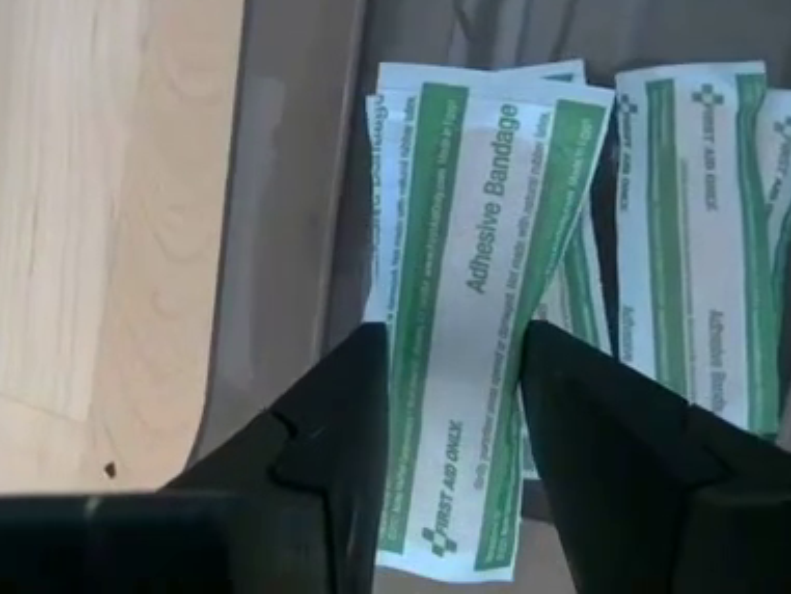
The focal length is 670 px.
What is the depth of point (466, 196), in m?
0.102
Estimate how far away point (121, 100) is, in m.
0.189
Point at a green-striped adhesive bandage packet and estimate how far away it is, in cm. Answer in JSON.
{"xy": [698, 320], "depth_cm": 14.7}
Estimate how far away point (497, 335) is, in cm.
10.6
